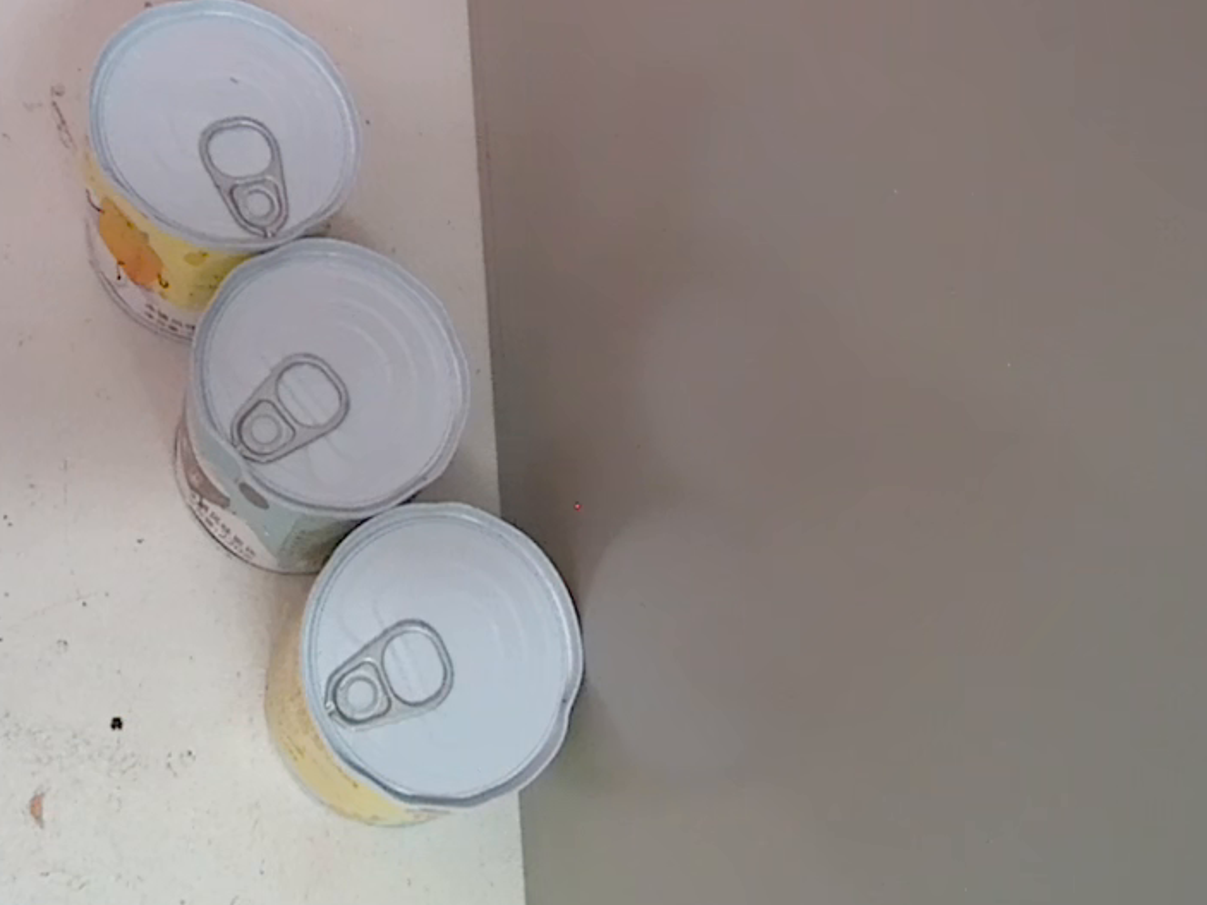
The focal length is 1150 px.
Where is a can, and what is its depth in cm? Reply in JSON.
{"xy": [222, 151], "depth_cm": 31.9}
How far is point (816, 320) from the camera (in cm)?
21.5
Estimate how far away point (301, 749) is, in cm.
30.7
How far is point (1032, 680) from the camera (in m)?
0.161
